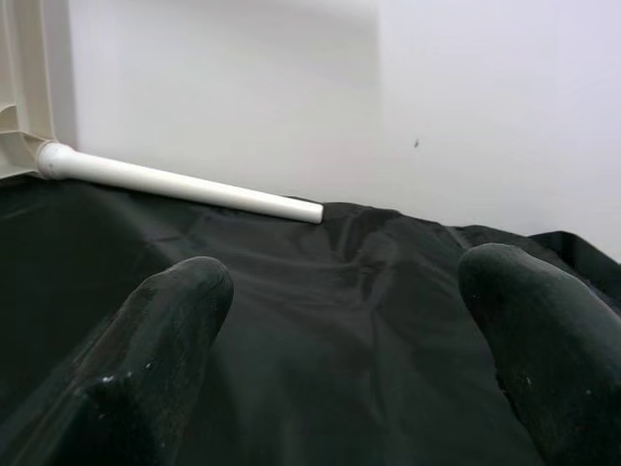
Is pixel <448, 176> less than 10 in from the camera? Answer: No.
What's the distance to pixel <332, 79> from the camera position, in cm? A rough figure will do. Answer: 49 cm.
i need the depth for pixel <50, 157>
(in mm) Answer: 493 mm.
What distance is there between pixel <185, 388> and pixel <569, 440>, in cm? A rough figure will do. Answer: 7 cm.
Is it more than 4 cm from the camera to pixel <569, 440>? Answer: Yes.
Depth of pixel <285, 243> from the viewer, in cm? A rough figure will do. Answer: 43 cm.
